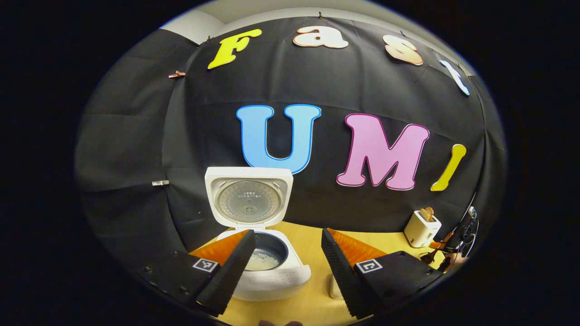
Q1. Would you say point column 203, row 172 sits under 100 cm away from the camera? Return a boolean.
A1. true

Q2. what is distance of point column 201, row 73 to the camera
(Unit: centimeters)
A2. approx. 52.9 cm

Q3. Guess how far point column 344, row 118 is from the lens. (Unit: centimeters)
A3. approx. 45.9 cm

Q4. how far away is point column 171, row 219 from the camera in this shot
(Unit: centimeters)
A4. approx. 58.4 cm

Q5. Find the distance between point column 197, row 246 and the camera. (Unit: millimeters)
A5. approx. 700 mm

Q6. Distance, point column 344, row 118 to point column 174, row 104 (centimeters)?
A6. approx. 89.7 cm

